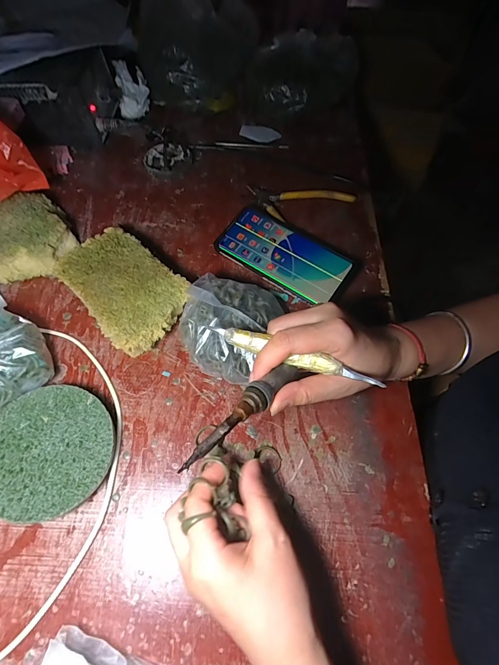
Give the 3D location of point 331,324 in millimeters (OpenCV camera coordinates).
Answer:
(63, -6, 266)

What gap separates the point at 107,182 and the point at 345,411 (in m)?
0.445

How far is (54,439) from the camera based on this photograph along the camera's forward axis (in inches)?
11.60

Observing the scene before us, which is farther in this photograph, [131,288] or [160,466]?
[131,288]

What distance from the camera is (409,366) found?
0.314 meters

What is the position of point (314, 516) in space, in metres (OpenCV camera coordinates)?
(0.056, 0.158, 0.294)

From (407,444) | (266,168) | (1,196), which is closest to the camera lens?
(407,444)

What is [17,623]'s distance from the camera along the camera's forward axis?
10.00 inches

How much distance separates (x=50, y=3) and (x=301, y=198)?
0.609 metres

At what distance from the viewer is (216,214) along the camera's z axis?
1.532 feet

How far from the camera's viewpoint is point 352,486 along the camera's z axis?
307 millimetres

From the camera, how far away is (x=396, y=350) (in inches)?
12.01

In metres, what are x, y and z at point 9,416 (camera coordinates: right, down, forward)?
(-0.211, 0.074, 0.301)

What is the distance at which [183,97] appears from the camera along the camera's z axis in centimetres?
57.1

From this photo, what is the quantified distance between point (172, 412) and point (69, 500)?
108 mm

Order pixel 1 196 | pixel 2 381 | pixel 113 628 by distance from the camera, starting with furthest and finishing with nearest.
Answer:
pixel 1 196 → pixel 2 381 → pixel 113 628

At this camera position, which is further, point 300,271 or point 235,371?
point 300,271

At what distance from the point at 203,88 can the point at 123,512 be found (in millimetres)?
618

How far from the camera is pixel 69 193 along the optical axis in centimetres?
47.5

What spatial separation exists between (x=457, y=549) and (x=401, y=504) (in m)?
0.103

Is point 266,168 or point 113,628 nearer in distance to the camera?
point 113,628

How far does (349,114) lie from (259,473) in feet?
2.015

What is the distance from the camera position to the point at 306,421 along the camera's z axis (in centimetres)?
33.3
